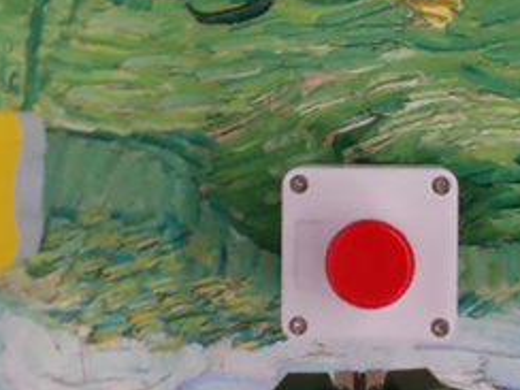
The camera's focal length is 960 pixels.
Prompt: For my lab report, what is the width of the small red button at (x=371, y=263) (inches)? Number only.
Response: 1.3

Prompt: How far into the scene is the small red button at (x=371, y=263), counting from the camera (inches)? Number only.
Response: 14.6

